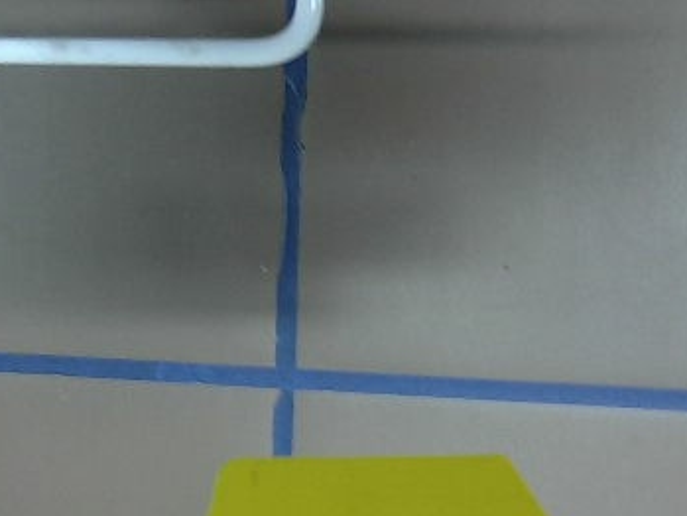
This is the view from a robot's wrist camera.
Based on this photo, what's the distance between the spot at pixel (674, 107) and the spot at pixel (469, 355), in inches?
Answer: 5.5 inches.
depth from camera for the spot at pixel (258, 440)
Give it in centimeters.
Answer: 42.9 centimeters.
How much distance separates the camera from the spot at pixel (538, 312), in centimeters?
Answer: 41.4 centimeters.
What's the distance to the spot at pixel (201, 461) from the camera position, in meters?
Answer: 0.432 meters.
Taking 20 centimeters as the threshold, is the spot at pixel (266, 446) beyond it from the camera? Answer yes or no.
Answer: Yes.
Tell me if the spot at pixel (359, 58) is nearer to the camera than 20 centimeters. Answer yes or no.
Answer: No.
